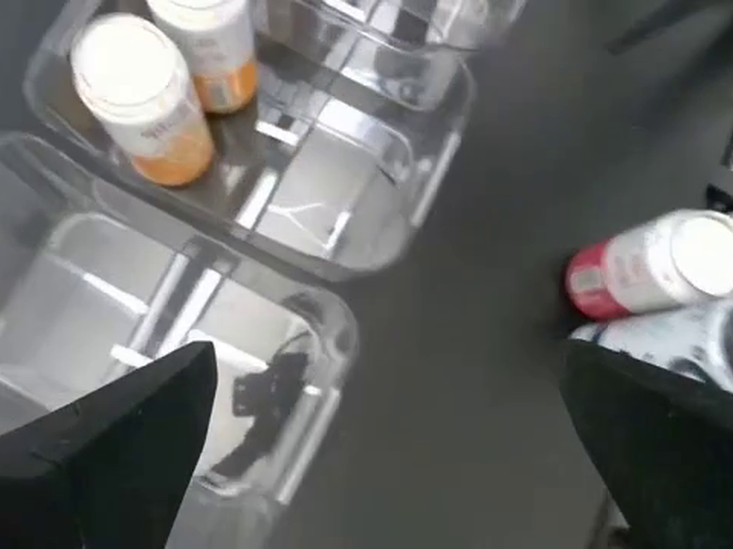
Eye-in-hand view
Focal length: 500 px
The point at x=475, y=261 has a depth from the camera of 42.9 centimeters.
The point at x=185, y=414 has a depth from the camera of 8.6 centimeters.
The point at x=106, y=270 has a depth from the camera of 37.6 centimeters.
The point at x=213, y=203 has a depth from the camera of 40.0 centimeters.
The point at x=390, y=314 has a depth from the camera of 40.8 centimeters.
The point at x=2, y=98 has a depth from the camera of 38.6 centimeters.
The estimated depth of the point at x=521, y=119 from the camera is 46.2 centimeters.
